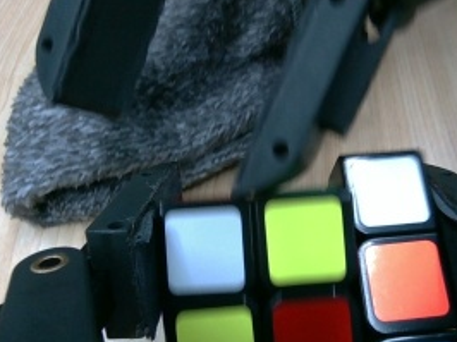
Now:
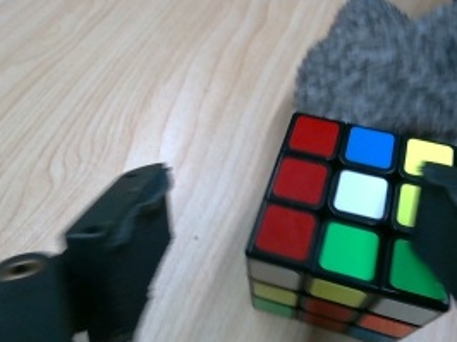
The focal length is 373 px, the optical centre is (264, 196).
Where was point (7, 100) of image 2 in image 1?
out of view
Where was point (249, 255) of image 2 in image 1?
moved
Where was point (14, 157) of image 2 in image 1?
out of view
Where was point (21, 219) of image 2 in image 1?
out of view
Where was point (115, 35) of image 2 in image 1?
out of view
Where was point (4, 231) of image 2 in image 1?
out of view
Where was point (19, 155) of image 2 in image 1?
out of view
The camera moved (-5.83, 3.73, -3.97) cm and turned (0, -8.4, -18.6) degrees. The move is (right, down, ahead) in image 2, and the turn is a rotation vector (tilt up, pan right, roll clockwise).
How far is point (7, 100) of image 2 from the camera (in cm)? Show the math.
Same point in image 1: out of view, so can't triangulate
Depth ~ 21.1 cm
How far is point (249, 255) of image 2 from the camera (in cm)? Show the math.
Same point in image 1: it moved, so can't triangulate
Depth ~ 10.0 cm
